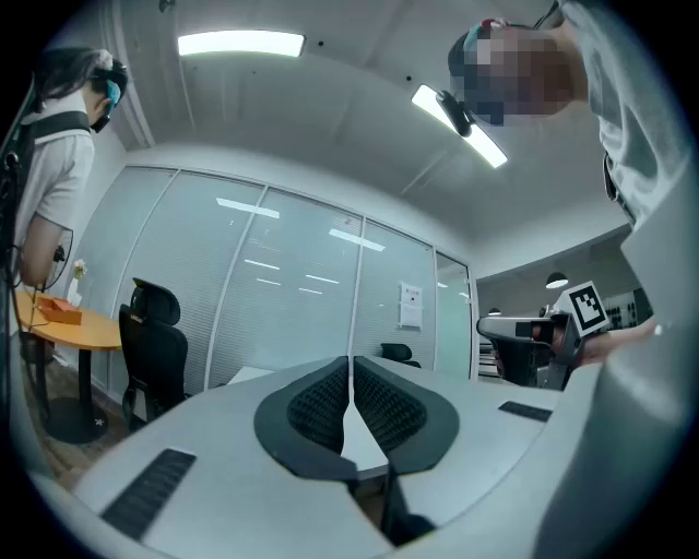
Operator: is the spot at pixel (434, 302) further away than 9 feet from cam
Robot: No.
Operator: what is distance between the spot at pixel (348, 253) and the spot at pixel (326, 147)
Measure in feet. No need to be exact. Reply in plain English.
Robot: About 6 feet.
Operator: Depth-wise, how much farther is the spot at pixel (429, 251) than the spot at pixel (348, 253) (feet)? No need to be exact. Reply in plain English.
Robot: The spot at pixel (429, 251) is 2 feet farther back.
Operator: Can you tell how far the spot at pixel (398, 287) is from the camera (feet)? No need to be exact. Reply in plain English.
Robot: Its depth is about 6 feet.
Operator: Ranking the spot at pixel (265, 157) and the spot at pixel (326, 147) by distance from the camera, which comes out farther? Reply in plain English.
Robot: The spot at pixel (326, 147) is deeper.
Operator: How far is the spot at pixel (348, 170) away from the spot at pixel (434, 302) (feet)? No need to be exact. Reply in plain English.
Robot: Just about 7 feet.
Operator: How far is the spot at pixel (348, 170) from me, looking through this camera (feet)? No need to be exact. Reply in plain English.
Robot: 7 feet from the camera.
